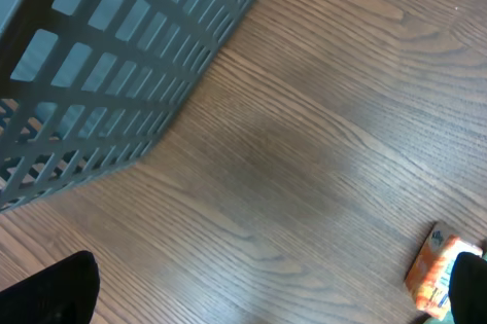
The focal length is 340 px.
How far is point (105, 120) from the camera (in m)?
0.24
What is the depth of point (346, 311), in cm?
36.0
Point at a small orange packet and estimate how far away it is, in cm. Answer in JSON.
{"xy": [428, 276], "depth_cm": 29.7}
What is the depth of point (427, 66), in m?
0.34
